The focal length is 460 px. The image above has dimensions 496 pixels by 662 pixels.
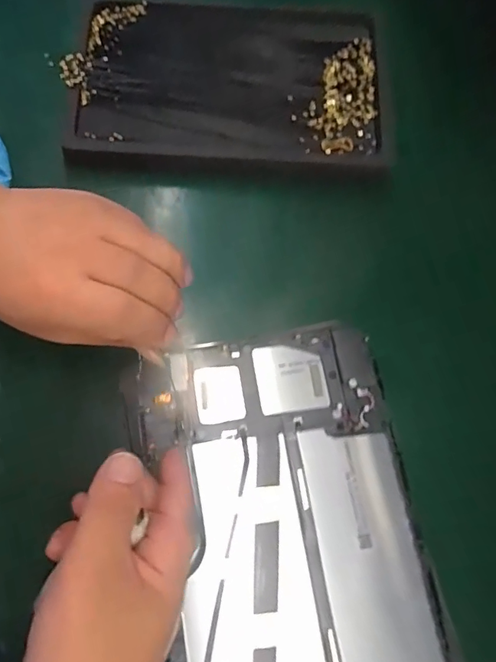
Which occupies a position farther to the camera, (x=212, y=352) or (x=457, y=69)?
(x=457, y=69)

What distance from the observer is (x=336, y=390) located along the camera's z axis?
0.974ft

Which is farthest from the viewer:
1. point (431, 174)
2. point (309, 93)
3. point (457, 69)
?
point (431, 174)

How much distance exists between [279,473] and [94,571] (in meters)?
0.128

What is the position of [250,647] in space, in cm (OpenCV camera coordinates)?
(-0.2, 16.8, 25.0)

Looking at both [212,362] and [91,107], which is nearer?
[212,362]

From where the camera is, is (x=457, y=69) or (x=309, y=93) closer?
(x=309, y=93)

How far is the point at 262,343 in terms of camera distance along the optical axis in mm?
298

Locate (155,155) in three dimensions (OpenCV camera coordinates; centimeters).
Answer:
(-7.3, -13.1, 33.4)

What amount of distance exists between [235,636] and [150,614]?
9.3 cm

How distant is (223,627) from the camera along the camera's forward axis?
25.1cm

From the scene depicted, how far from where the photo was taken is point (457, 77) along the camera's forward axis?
46.7cm

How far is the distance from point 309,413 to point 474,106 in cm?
36.4

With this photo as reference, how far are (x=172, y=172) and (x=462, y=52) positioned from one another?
0.298m

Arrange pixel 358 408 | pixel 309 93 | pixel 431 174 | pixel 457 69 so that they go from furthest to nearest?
1. pixel 431 174
2. pixel 457 69
3. pixel 309 93
4. pixel 358 408

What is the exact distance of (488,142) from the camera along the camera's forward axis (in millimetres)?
497

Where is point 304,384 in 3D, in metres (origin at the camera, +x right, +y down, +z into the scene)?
(0.030, 0.032, 0.296)

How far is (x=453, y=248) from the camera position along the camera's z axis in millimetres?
542

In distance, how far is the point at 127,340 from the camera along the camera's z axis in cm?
19.8

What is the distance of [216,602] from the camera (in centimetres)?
25.4

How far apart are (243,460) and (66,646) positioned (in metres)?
0.135

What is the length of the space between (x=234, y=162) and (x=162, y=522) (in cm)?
25.5

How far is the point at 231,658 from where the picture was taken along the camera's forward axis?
24.8cm
